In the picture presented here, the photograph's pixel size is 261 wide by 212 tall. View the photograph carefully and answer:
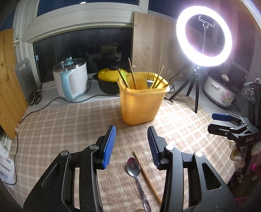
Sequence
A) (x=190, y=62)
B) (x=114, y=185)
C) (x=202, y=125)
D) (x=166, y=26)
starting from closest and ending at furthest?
(x=114, y=185)
(x=202, y=125)
(x=166, y=26)
(x=190, y=62)

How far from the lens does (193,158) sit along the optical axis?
0.201 feet

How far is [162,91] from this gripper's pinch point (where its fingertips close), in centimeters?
16.7

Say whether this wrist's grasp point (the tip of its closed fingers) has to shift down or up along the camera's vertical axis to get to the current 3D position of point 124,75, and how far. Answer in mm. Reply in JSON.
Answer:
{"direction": "up", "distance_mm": 118}

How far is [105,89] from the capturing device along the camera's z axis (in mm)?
438

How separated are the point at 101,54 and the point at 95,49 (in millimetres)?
49

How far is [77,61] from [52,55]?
8.84 inches

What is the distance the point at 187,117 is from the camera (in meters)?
0.378

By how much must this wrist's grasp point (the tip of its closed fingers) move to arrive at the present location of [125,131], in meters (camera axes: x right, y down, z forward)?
(-0.017, 0.055, 0.179)

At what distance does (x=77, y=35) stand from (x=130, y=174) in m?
0.652

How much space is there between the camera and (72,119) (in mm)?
320

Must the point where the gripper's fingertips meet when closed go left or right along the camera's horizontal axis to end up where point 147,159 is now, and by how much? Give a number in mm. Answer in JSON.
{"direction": "right", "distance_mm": 45}

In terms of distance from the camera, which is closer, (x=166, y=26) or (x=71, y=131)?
(x=71, y=131)

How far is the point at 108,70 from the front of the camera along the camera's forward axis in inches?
16.70

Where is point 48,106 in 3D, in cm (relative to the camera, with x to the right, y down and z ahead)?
(-39.0, 1.4, 35.4)

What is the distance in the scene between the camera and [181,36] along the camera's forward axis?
28.4 centimetres

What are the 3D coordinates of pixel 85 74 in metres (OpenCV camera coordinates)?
(-0.210, -0.132, 0.422)

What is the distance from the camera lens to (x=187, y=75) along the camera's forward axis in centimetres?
68.2

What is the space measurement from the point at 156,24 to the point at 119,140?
591 mm

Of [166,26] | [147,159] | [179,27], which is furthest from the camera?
[166,26]

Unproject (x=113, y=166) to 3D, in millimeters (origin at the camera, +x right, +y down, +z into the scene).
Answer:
(-45, 162, 216)

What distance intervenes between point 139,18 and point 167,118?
50.7 cm

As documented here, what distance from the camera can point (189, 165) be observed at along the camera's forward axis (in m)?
0.061

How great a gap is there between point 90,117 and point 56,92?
11.90 inches

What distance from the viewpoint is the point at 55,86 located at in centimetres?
47.8

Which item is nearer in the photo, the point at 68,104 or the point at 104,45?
the point at 68,104

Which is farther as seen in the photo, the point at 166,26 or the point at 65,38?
the point at 166,26
